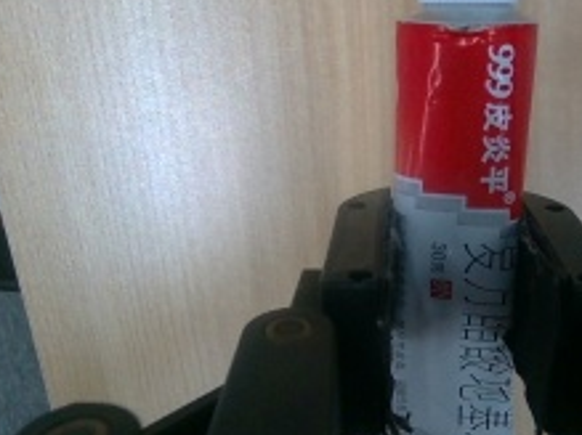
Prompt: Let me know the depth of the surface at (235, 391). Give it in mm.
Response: Around 64 millimeters.

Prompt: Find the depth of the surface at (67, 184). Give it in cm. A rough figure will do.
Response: 18 centimeters, roughly.

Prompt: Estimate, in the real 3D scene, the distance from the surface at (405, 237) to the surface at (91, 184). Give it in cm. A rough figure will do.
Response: I get 11 centimeters.

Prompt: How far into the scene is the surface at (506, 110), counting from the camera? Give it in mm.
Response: Its depth is about 81 millimeters.

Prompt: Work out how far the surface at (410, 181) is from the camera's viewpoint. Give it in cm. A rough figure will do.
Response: Its depth is about 9 centimeters.

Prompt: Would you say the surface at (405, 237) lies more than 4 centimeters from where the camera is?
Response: yes

